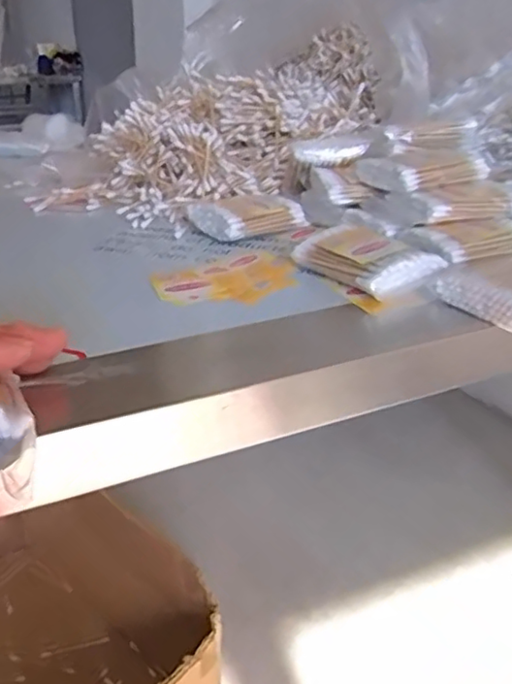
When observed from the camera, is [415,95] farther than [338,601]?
No

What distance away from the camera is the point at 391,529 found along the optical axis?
2.801 ft

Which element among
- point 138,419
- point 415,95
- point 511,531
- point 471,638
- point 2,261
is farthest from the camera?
point 511,531

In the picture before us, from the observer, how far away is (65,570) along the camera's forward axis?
75.3 cm

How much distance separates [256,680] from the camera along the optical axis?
2.167 ft

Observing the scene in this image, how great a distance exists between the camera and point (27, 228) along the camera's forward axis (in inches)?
24.71

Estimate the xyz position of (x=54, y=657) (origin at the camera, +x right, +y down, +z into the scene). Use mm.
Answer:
(-208, 324, 663)

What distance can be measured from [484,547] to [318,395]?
2.092 ft

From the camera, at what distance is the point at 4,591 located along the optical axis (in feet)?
2.406

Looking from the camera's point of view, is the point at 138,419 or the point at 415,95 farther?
the point at 415,95

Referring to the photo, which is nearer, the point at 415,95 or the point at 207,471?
the point at 415,95

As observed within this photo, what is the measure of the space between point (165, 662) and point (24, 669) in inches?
5.62

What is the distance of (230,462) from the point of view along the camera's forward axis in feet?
2.872

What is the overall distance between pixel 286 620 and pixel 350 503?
0.651 ft

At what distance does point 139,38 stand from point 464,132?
66.37 inches

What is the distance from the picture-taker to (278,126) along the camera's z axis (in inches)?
22.87

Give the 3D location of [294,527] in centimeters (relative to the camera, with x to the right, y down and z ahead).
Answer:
(4.9, 23.9, 83.9)

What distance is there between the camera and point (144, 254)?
59.8 centimetres

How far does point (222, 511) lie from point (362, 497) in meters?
0.200

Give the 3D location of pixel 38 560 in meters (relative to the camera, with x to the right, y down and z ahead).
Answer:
(-0.263, 0.263, 0.769)

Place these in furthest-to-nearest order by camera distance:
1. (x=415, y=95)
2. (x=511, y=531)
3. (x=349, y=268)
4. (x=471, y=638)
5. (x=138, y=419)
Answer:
(x=511, y=531) > (x=471, y=638) > (x=415, y=95) > (x=349, y=268) > (x=138, y=419)

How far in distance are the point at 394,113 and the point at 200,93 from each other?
190 millimetres

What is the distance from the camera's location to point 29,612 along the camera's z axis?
2.341 feet
